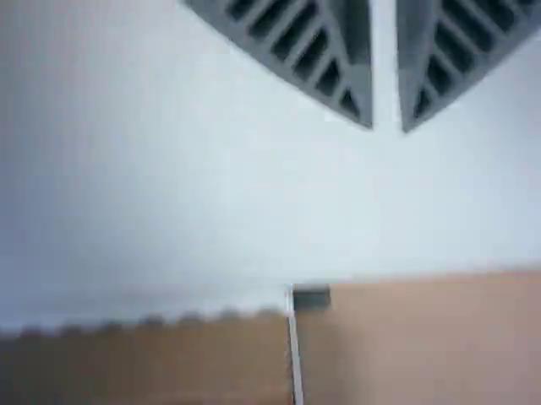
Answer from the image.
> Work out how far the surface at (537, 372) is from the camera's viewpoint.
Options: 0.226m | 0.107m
0.226m
